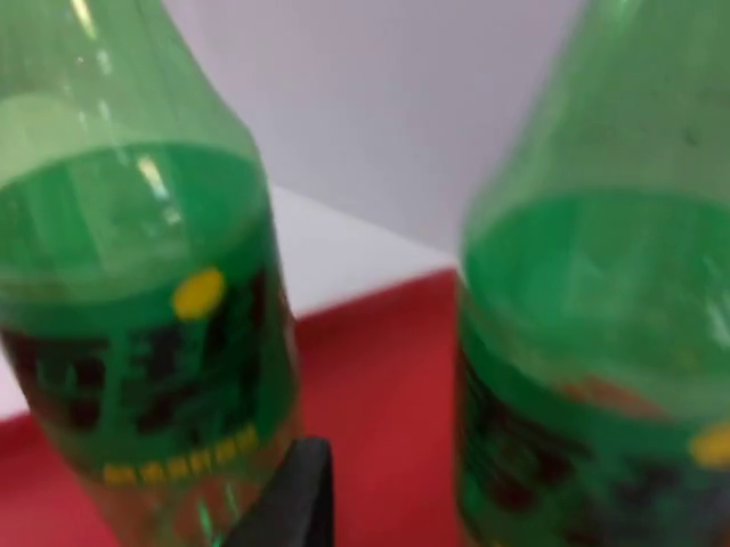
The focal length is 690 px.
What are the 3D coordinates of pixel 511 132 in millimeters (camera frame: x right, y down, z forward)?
(64, -69, 300)

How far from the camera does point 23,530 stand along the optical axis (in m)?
0.262

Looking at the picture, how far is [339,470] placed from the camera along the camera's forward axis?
27.2 centimetres

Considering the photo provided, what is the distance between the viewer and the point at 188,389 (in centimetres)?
14.4

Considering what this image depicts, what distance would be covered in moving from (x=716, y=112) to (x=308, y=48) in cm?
19.4

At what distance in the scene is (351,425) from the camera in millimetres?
288

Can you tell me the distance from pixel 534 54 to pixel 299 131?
16.0 centimetres

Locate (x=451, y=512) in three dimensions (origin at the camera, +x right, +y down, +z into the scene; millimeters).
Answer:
(32, 80, 254)

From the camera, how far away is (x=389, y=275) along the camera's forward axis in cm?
37.0

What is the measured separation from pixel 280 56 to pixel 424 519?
24.5 centimetres

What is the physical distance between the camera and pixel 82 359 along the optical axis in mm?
132

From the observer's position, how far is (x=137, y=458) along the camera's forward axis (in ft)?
0.501

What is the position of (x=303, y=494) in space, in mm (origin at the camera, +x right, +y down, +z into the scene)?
(-8, 27, 93)

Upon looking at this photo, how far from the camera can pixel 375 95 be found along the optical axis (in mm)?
339

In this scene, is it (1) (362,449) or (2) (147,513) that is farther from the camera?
(1) (362,449)

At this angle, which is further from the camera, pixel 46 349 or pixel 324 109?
pixel 324 109

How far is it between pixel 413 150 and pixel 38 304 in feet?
0.808

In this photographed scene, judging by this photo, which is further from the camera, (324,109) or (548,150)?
(324,109)

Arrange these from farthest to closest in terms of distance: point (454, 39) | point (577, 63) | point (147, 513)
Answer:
point (454, 39)
point (577, 63)
point (147, 513)

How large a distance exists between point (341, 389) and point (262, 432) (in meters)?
0.133

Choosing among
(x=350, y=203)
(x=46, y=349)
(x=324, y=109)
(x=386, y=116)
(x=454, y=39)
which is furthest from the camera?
(x=350, y=203)

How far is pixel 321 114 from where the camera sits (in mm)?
373

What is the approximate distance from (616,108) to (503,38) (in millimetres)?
52
